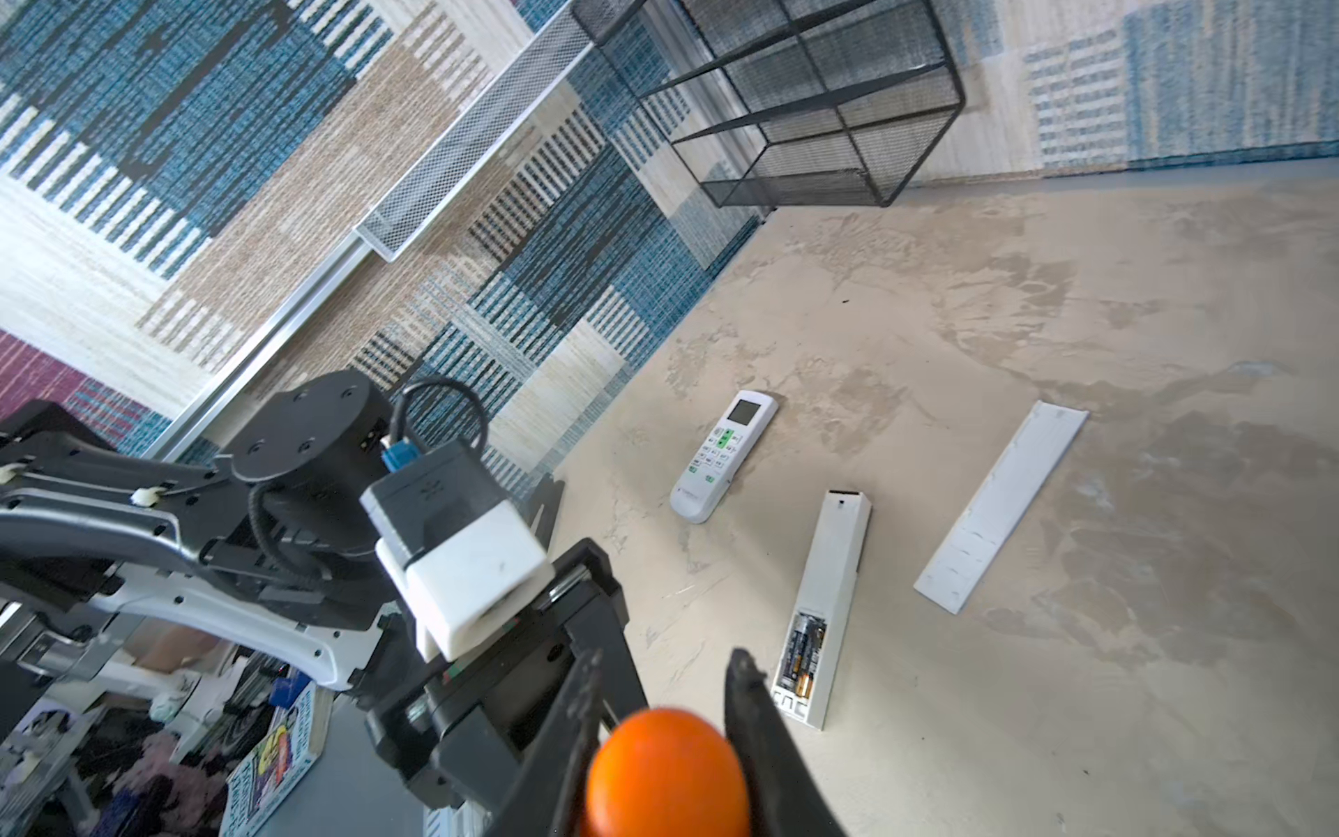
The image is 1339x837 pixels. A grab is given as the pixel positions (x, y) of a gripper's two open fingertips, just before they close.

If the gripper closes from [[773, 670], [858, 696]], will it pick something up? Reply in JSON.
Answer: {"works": false, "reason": "off_balance"}

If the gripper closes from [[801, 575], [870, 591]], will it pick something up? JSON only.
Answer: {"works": true}

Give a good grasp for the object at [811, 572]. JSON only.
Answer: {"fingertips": [[790, 579], [884, 594]]}

